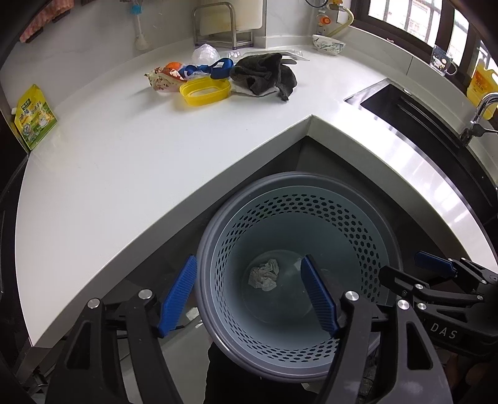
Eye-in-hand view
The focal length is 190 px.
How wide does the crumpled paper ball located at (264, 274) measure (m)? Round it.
0.06 m

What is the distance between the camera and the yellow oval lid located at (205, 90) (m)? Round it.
0.25 m

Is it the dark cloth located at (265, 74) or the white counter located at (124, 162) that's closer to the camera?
the white counter

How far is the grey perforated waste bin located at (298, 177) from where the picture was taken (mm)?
245 mm

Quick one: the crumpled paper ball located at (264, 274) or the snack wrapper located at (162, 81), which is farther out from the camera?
the crumpled paper ball

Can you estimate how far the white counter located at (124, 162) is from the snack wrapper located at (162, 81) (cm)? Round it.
16 cm

